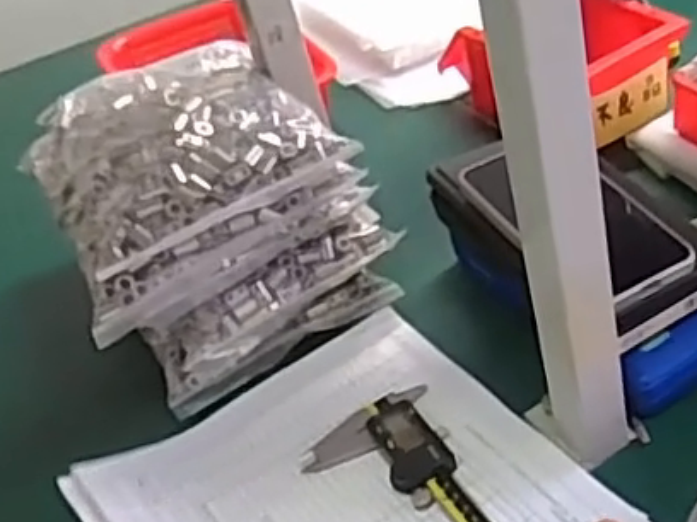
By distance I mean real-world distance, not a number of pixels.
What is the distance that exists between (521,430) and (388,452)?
0.248 ft

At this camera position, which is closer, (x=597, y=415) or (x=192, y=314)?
(x=597, y=415)

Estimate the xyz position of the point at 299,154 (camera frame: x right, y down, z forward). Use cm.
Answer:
(-2.5, -6.1, 59.8)

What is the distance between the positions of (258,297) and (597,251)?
9.81 inches

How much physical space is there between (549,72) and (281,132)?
249 mm

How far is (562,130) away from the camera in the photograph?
0.402m

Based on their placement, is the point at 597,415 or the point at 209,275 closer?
the point at 597,415

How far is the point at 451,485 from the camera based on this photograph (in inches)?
21.32

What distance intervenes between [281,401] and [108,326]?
10.7cm

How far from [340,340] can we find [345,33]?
1.140 ft

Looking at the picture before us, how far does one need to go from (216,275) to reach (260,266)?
0.031 metres

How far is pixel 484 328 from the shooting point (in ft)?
2.100

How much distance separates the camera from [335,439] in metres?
0.586

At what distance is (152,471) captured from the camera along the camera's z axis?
604 mm

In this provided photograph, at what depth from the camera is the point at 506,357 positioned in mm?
610

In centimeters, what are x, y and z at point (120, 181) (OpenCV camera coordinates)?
(-12.3, -4.4, 61.0)

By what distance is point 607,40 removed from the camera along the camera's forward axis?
0.779m

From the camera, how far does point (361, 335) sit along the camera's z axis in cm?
65.5

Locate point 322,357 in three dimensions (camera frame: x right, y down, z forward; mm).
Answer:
(-14, 61, 650)

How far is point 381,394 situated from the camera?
61.0 cm
